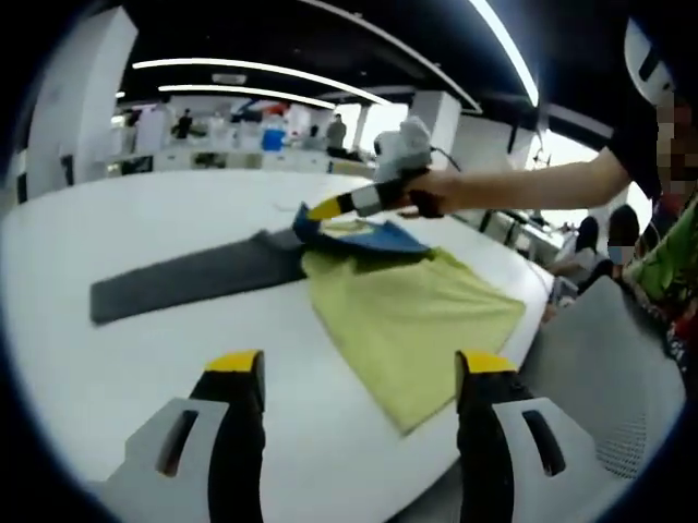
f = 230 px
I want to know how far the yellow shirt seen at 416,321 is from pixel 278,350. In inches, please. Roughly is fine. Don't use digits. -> seven inches
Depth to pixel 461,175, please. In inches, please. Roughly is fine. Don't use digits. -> eleven inches
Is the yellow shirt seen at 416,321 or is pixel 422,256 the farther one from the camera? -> pixel 422,256
